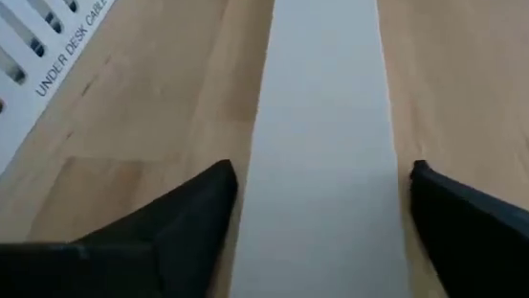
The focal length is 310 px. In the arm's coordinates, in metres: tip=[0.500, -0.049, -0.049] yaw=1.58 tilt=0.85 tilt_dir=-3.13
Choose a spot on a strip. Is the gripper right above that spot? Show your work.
Strip: at (325, 126)
Where the gripper would land: (321, 178)
Error right in the image ~ 0.001 m
Error up in the image ~ 0.015 m
Image right, in the arm's axes = (cos(yaw), sin(yaw)) = (cos(1.58), sin(1.58)) = (-0.009, 1.000)
Image up, in the arm's axes = (-sin(yaw), cos(yaw)) = (-1.000, -0.009)
Move = error right * image right + error up * image up = 0.001 * (-0.009, 1.000) + 0.015 * (-1.000, -0.009) = (-0.015, 0.001) m
Target = tip + move = (0.500, -0.049) + (-0.015, 0.001) = (0.485, -0.048) m
Length of the move = sqrt((-0.015)**2 + 0.001**2) = 0.015 m
Lined up (within 0.02 m)? 0.015 < 0.02, so yes
